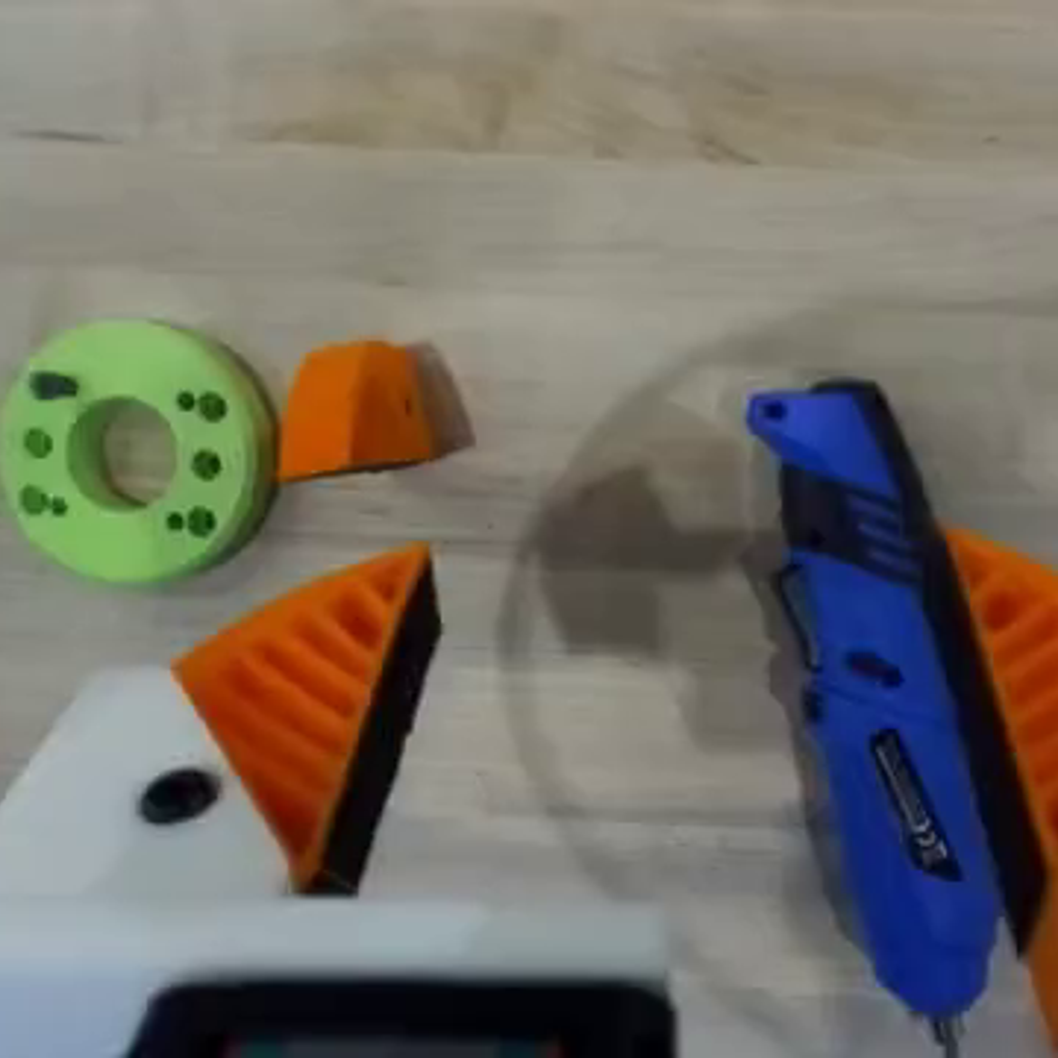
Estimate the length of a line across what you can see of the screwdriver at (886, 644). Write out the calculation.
True span ≈ 19.7 cm
Edges: (822, 387), (975, 1000)
Apparent span = √((975 - 822)² + (1000 - 387)²) = 632 px
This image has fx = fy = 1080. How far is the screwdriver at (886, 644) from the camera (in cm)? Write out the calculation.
Distance = focal length · true span / apparent span = 1080 · 19.7 / 632 = 33.7 cm
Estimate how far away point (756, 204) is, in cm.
35.8
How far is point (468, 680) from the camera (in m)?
0.376
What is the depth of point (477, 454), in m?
0.369
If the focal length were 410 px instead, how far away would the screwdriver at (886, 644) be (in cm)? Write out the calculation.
Distance = focal length · true span / apparent span = 410 · 19.7 / 632 = 12.8 cm
